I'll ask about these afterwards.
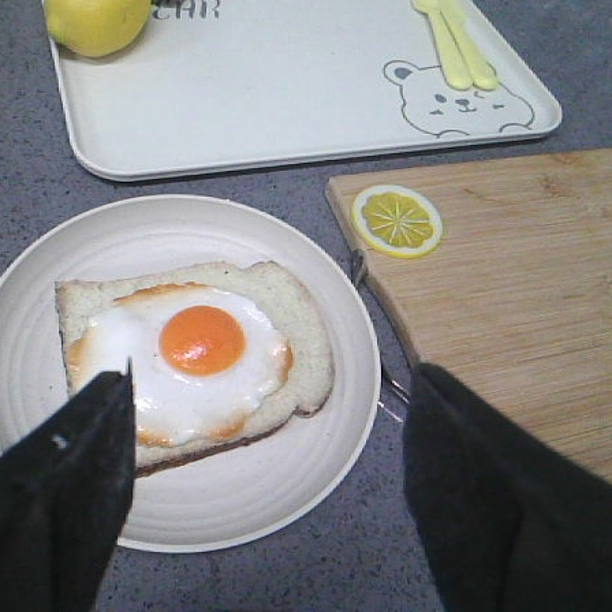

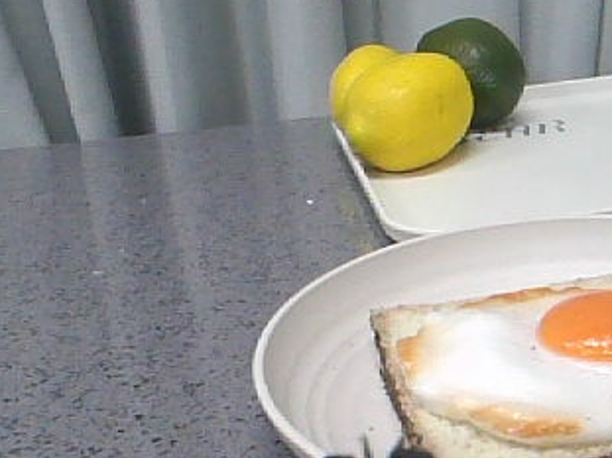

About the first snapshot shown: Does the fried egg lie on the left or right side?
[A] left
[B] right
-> A
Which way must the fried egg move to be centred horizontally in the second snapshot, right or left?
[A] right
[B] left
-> B
